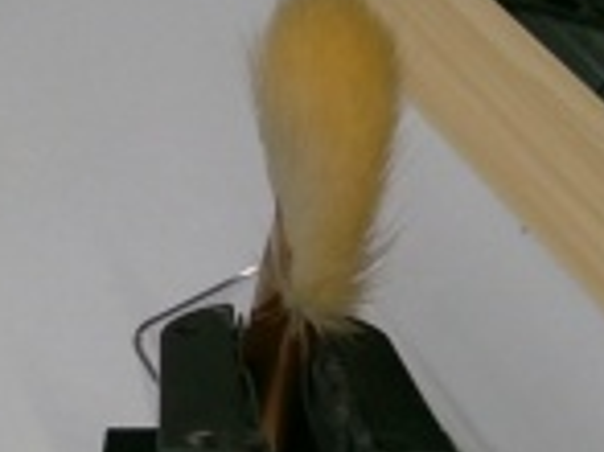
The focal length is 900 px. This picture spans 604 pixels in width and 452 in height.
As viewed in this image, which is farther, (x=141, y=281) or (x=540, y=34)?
(x=540, y=34)

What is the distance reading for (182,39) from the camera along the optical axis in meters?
0.468

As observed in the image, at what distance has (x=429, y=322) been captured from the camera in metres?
0.386

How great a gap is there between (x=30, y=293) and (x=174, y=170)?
9.1cm

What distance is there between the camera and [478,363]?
37.7cm

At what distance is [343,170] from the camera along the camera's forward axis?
89 millimetres

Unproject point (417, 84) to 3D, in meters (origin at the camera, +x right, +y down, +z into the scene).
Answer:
(0.059, -0.073, 0.492)

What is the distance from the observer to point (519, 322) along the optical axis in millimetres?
389

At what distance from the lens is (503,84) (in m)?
0.495

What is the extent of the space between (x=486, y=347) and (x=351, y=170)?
306 millimetres

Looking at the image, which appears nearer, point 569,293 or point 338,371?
point 338,371

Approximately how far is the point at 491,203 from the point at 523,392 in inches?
3.66

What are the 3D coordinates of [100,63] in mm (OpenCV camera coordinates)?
(-103, -83, 457)

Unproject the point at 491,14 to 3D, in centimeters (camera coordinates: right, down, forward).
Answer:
(10.1, -11.5, 52.4)

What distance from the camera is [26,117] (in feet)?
1.427

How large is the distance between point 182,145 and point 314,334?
33.8 centimetres

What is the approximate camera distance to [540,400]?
14.54 inches

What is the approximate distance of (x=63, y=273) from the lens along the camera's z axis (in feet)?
1.263

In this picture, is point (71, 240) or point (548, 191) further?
point (548, 191)

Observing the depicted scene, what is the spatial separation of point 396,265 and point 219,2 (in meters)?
0.180

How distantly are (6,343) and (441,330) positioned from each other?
0.604 ft

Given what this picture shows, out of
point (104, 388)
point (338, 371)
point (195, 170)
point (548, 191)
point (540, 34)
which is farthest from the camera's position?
point (540, 34)

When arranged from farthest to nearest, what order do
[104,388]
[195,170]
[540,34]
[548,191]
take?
[540,34] > [548,191] > [195,170] > [104,388]
